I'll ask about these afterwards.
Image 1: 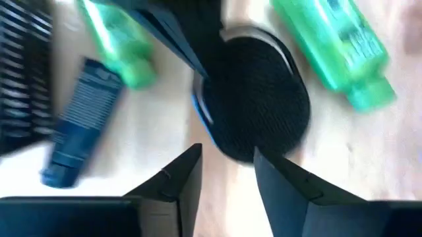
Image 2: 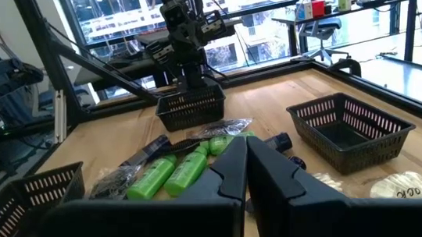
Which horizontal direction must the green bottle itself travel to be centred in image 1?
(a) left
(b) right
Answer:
a
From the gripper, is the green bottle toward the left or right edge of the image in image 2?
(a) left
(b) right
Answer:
a
